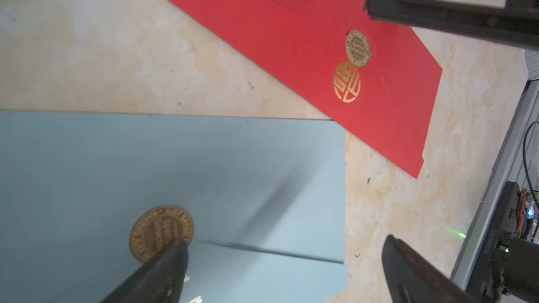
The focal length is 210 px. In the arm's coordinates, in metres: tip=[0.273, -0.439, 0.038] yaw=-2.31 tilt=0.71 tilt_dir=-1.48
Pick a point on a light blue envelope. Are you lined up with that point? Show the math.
Light blue envelope: at (70, 174)
Going straight down, the gripper lands at: (261, 228)
Gap right in the image: about -0.076 m
Gap up in the image: about 0.034 m
Image right, in the arm's axes = (cos(yaw), sin(yaw)) = (cos(-2.31), sin(-2.31)) = (-0.674, -0.739)
Image up, in the arm's axes = (-sin(yaw), cos(yaw)) = (0.739, -0.674)
Move = gap right * image right + gap up * image up = -0.076 * (-0.674, -0.739) + 0.034 * (0.739, -0.674) = (0.076, 0.033) m
Target = tip + move = (0.273, -0.439) + (0.076, 0.033) = (0.349, -0.406) m
Length of the move = sqrt(0.076^2 + 0.033^2) = 0.083 m
Lined up (within 0.02 m)? 0.083 >= 0.02, so no
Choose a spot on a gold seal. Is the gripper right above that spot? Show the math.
Gold seal: at (164, 224)
Going straight down, the gripper lands at: (261, 228)
Gap right in the image: about -0.045 m
Gap up in the image: about 0.011 m
Image right, in the arm's axes = (cos(yaw), sin(yaw)) = (cos(-2.31), sin(-2.31)) = (-0.674, -0.739)
Image up, in the arm's axes = (-sin(yaw), cos(yaw)) = (0.739, -0.674)
Move = gap right * image right + gap up * image up = -0.045 * (-0.674, -0.739) + 0.011 * (0.739, -0.674) = (0.038, 0.026) m
Target = tip + move = (0.273, -0.439) + (0.038, 0.026) = (0.311, -0.413) m
Length of the move = sqrt(0.038^2 + 0.026^2) = 0.046 m
Lined up (within 0.02 m)? 0.046 >= 0.02, so no
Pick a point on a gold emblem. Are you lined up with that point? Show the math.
Gold emblem: at (346, 79)
Going straight down, the gripper lands at: (261, 228)
Gap right in the image: about 0.060 m
Gap up in the image: about 0.081 m
Image right, in the arm's axes = (cos(yaw), sin(yaw)) = (cos(-2.31), sin(-2.31)) = (-0.674, -0.739)
Image up, in the arm's axes = (-sin(yaw), cos(yaw)) = (0.739, -0.674)
Move = gap right * image right + gap up * image up = 0.060 * (-0.674, -0.739) + 0.081 * (0.739, -0.674) = (0.019, -0.099) m
Target = tip + move = (0.273, -0.439) + (0.019, -0.099) = (0.292, -0.538) m
Length of the move = sqrt(0.019^2 + (-0.099)^2) = 0.101 m
Lined up (within 0.02 m)? 0.101 >= 0.02, so no
